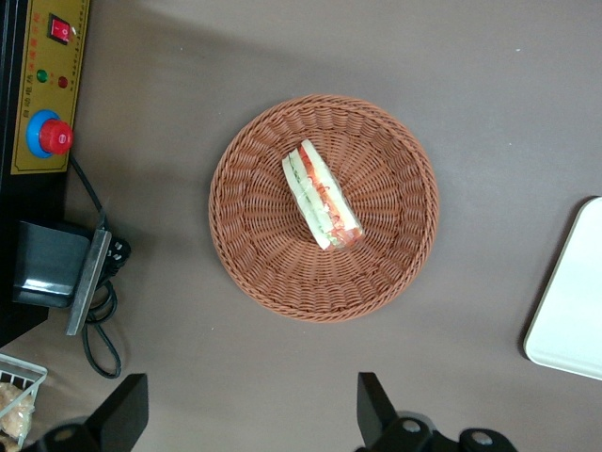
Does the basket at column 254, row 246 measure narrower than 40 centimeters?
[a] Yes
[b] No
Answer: a
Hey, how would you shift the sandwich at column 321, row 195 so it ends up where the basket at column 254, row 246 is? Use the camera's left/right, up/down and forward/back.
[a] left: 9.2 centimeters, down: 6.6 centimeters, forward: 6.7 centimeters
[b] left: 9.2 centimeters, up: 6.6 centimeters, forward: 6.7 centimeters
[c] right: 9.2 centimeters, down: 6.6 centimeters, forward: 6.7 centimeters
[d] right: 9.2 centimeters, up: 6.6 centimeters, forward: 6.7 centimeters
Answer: a
